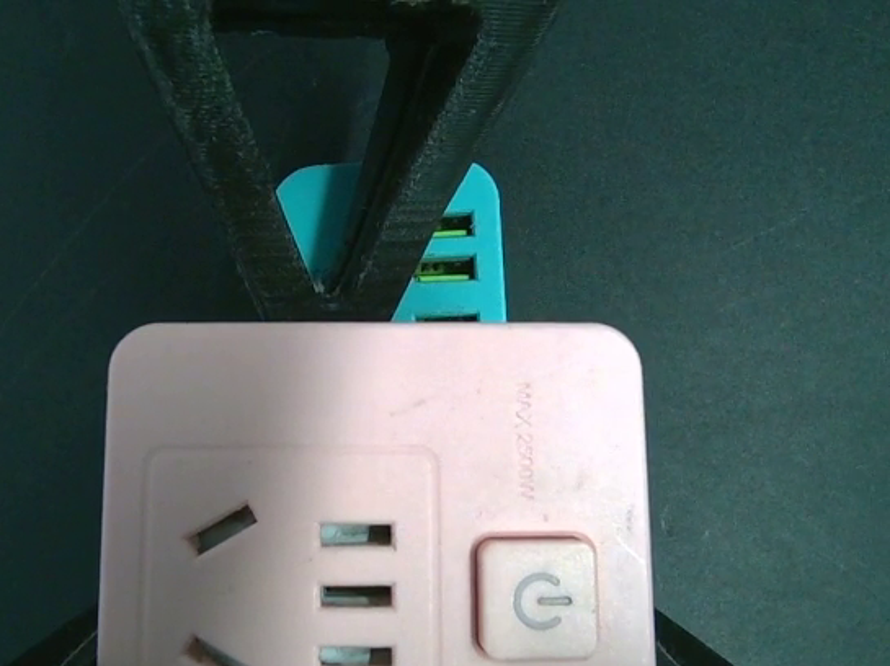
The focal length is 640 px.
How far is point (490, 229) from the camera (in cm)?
12.7
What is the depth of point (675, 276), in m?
0.16
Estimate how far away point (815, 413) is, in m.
0.15
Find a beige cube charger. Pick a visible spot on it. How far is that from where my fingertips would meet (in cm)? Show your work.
Where the fingertips would meet: at (377, 618), depth ≈ 9.6 cm
Beige cube charger: at (378, 563), depth ≈ 6.5 cm
Forward = object depth − fingertip depth = 6.5 − 9.6 = -3.1 cm
Right of the fingertips ≈ 0.0 cm
Down from the fingertips ≈ -1.6 cm
Total distance = √(forward² + right² + down²) = √((-3.1)² + 0.0² + (-1.6)²) = 3.5 cm
